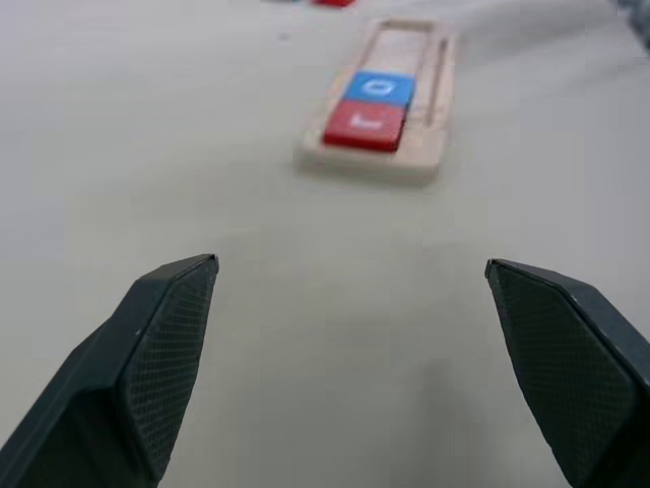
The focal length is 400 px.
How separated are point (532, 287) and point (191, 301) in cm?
7.0

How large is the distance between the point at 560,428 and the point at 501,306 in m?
0.029

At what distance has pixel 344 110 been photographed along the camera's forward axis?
16.5cm

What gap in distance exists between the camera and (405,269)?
12.2 cm

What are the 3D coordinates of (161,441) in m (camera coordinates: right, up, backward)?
(-0.028, -0.034, -0.069)

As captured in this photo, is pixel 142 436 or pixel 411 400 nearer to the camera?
pixel 142 436

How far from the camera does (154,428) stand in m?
0.066

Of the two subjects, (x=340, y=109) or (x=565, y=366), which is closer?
(x=565, y=366)

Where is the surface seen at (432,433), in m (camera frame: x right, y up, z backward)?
(0.021, -0.036, -0.078)

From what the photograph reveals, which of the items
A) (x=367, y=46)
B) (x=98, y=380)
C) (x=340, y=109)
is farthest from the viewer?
(x=367, y=46)

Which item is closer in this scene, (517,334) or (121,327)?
(121,327)

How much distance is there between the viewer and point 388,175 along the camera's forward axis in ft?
0.504

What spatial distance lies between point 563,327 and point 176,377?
0.232 feet

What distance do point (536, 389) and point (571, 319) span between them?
0.019m

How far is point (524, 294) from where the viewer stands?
0.085m

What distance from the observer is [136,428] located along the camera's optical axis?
2.38 inches

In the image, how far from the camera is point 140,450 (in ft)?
0.206

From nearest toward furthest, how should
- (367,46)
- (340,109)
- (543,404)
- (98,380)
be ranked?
(98,380)
(543,404)
(340,109)
(367,46)

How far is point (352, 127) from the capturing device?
155 mm

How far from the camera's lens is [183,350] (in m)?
0.077

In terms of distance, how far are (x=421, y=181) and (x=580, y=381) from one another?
98 millimetres

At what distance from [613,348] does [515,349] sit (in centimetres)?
2.7

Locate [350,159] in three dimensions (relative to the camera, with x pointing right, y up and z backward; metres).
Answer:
(0.010, 0.033, -0.151)
